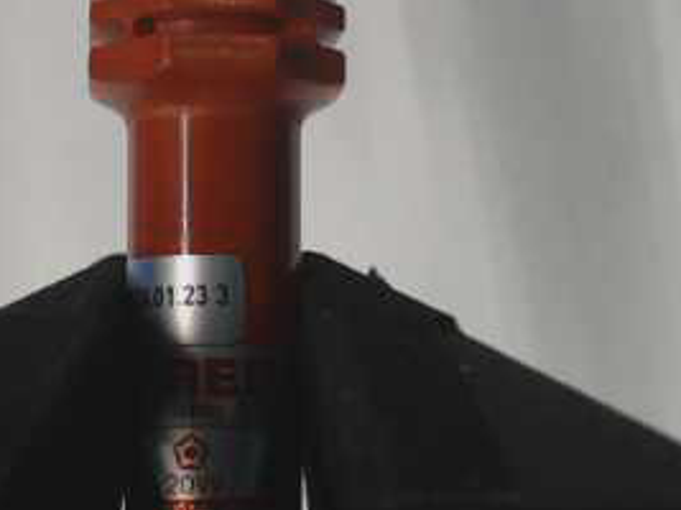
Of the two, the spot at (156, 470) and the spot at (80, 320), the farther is the spot at (156, 470).
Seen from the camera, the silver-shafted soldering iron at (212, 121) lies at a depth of 15.0 cm.
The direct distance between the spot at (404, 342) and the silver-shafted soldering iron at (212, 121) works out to 4.0 cm.
